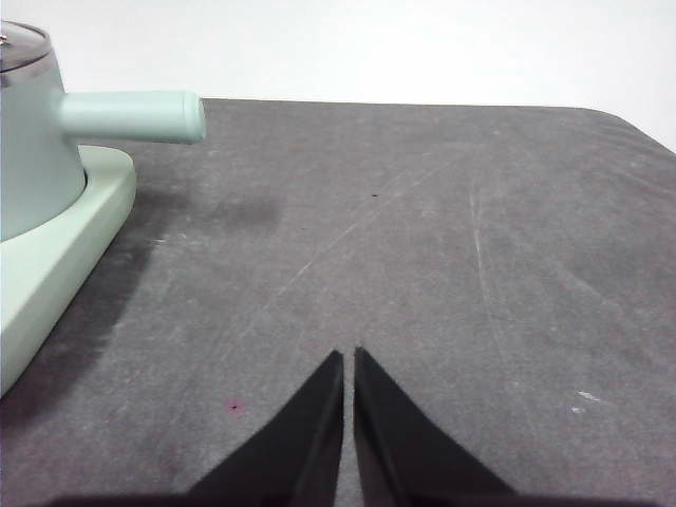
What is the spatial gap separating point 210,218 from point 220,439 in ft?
0.710

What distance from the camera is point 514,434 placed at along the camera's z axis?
0.793 ft

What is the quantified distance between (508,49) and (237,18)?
37.2 centimetres

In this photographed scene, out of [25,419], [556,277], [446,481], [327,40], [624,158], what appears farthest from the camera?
[327,40]

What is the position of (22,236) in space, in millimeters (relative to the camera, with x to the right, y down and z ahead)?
(-183, -9, 271)

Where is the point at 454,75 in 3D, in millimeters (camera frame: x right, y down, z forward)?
(154, -252, 681)

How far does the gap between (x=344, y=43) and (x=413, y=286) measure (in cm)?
44.5

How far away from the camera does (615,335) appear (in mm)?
306

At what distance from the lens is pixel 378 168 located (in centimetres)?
50.4

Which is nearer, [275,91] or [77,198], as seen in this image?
[77,198]

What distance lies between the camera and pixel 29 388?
25.1 cm

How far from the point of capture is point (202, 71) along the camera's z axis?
2.179 ft

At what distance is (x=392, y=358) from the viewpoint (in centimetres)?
28.1

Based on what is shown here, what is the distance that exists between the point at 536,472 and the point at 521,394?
0.046 metres

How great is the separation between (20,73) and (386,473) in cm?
27.7

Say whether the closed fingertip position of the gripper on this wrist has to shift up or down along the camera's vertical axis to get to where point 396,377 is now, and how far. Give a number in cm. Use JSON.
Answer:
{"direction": "down", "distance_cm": 4.1}

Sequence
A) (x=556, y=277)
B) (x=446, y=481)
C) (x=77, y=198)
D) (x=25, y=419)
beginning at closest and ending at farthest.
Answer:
(x=446, y=481)
(x=25, y=419)
(x=77, y=198)
(x=556, y=277)

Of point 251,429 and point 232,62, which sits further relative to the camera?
point 232,62

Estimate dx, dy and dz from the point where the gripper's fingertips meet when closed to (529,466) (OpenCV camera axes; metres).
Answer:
(0.086, 0.072, 0.104)

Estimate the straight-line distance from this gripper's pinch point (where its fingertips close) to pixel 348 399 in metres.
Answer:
0.140

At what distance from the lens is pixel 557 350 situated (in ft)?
0.959

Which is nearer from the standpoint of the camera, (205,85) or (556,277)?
(556,277)

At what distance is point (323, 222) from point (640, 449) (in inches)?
10.55

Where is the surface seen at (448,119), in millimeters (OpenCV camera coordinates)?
(138, -180, 648)

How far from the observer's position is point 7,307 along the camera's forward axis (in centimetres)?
22.4

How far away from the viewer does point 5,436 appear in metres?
0.227

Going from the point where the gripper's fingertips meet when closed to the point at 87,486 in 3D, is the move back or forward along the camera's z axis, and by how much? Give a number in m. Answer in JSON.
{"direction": "forward", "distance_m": 0.086}
